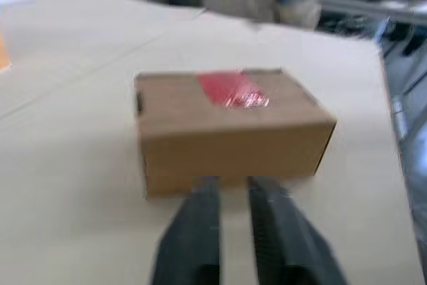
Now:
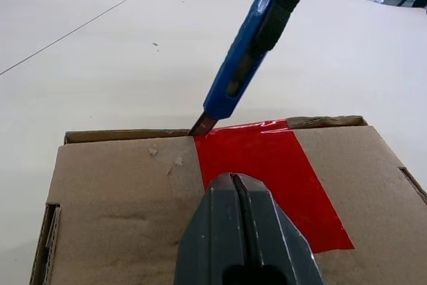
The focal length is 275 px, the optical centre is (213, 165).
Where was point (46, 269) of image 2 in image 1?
on the gripper
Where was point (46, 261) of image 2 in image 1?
on the gripper
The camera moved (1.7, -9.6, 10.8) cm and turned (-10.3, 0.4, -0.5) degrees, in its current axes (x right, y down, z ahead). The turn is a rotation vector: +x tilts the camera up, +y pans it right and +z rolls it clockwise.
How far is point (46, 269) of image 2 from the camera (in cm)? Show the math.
Match in image 1: it moves with the camera, so can't triangulate
Depth ≈ 8.2 cm
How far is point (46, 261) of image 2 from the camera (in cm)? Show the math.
Match in image 1: it moves with the camera, so can't triangulate
Depth ≈ 8.3 cm
